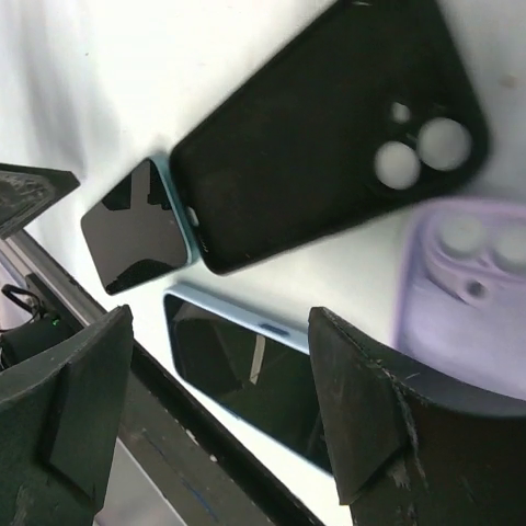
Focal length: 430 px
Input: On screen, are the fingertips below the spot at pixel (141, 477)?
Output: No.
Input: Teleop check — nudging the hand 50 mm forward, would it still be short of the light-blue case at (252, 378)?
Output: No.
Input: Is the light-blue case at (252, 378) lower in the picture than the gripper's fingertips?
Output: Yes.
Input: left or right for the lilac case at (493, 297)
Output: Right.
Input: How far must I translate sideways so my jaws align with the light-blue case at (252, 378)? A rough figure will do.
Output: Right 17 mm.
